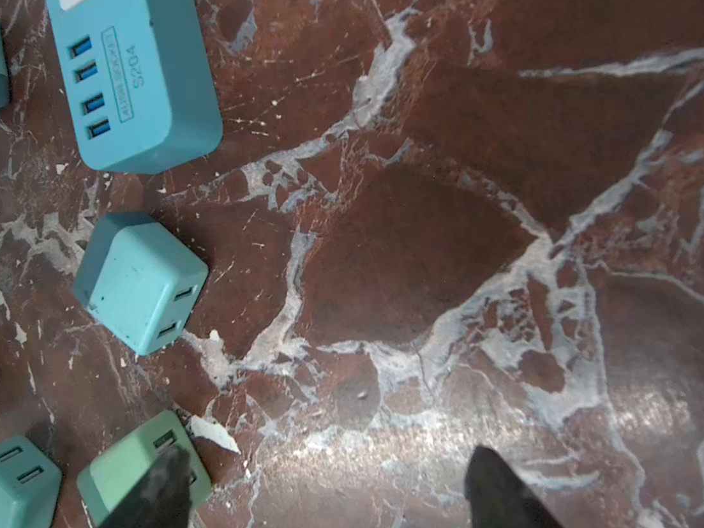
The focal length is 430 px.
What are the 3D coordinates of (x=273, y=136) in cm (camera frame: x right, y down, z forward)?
(-3.2, -4.8, 16.9)

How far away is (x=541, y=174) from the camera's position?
0.465ft

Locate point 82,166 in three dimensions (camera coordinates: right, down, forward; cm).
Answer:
(-13.5, -4.6, 20.4)

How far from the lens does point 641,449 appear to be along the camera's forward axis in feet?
0.479

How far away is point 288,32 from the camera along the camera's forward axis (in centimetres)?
16.1

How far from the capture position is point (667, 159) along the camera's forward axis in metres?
0.131

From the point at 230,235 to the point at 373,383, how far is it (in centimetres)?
8.2

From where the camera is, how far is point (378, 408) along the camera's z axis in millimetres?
172

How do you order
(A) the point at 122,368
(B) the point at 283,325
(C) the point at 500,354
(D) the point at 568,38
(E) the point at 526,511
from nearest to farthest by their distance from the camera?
1. (E) the point at 526,511
2. (D) the point at 568,38
3. (C) the point at 500,354
4. (B) the point at 283,325
5. (A) the point at 122,368

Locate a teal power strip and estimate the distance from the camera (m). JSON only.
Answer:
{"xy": [124, 32], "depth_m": 0.149}

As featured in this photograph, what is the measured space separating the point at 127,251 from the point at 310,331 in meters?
0.079

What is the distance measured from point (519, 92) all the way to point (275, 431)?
15.5 cm

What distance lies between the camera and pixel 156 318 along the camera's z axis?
0.170 meters

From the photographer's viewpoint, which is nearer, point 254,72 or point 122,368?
point 254,72

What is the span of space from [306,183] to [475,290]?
73 millimetres

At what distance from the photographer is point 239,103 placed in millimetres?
172

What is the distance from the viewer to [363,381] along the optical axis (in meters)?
0.173

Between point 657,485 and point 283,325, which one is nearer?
point 657,485
